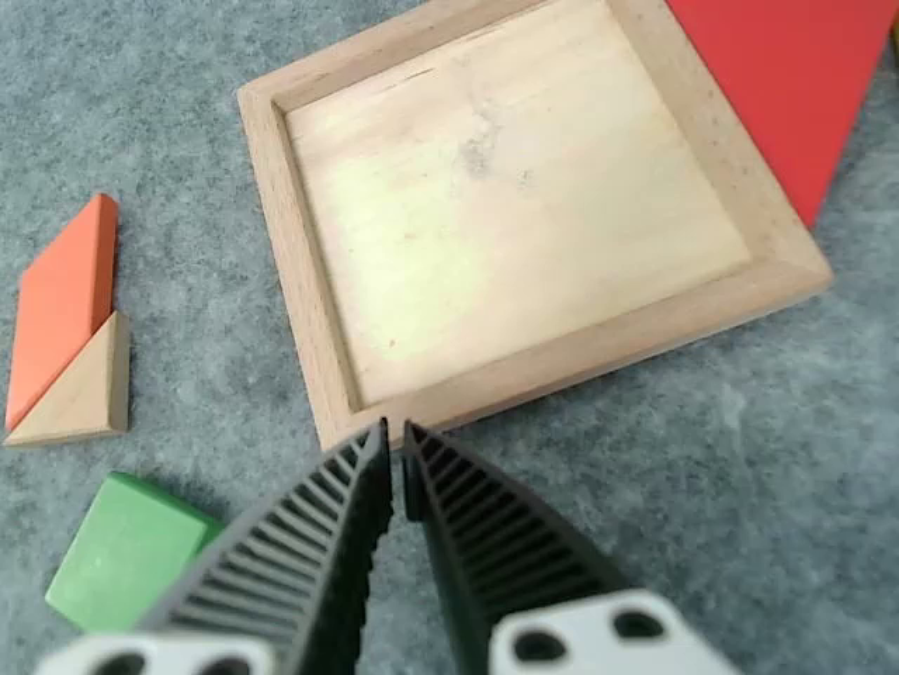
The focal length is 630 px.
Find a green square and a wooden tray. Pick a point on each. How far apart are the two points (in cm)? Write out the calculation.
Green square: at (138, 537), depth ~ 15.5 cm
Wooden tray: at (520, 197), depth ~ 16.2 cm
Difference in the image plane ~ 12.6 cm
Depth difference = 16.2 - 15.5 = 0.7 cm
Total distance = sqrt(difference in the image plane**2 + depth difference**2) = sqrt(12.6**2 + 0.7**2) = 12.6 cm
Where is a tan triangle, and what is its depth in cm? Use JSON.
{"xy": [86, 404], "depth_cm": 16.8}
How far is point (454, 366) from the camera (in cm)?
15.4
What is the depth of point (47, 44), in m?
0.222
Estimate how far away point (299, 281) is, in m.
0.166
